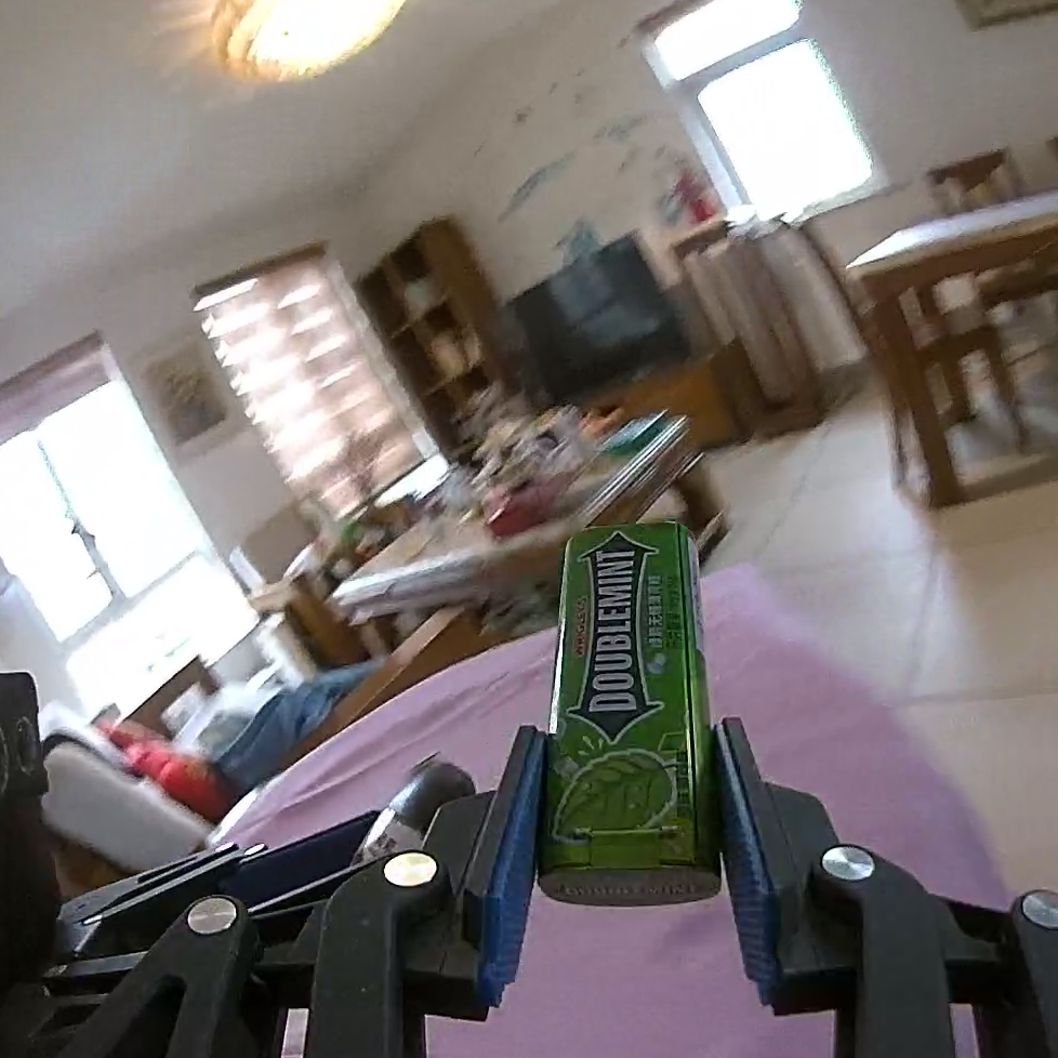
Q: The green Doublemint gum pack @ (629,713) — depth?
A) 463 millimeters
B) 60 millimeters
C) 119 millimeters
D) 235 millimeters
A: C
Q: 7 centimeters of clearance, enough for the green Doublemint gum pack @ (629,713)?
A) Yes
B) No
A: A
